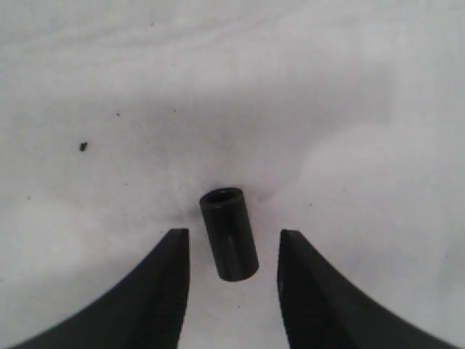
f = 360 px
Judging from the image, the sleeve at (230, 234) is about four centimetres long.
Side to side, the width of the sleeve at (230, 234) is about two centimetres.
